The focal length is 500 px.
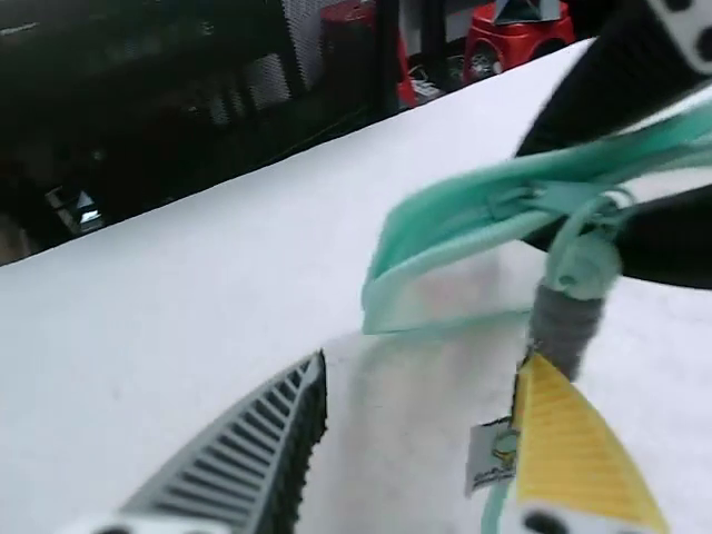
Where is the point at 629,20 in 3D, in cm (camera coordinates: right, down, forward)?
(5.4, -4.9, 9.9)

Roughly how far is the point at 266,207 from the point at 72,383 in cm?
20.6

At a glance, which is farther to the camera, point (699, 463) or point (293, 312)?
point (293, 312)

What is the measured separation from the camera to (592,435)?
0.319ft

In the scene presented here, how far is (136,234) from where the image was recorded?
0.454 m

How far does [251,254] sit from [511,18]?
52.00 inches

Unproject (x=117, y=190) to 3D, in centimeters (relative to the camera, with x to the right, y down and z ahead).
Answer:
(-28.0, -9.1, 59.5)

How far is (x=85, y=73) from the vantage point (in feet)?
1.581

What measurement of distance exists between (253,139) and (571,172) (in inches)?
21.27

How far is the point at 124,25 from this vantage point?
1.499 ft

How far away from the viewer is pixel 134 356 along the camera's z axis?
340 millimetres

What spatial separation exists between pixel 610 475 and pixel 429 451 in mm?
179

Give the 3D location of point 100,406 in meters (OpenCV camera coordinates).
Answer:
(-0.157, 0.086, 0.312)

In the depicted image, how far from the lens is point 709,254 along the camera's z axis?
0.103 metres

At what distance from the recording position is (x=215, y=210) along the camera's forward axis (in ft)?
1.512

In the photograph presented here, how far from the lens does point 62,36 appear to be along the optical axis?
1.460 feet

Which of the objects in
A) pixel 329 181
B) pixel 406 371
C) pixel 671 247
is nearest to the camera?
pixel 671 247

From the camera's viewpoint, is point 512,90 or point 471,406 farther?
point 512,90

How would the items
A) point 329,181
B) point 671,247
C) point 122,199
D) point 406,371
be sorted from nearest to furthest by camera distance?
point 671,247, point 406,371, point 329,181, point 122,199

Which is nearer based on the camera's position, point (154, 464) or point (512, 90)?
point (154, 464)

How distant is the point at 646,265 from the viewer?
11.7cm

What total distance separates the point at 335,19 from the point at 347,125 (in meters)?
0.135

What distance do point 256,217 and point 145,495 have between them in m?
0.373
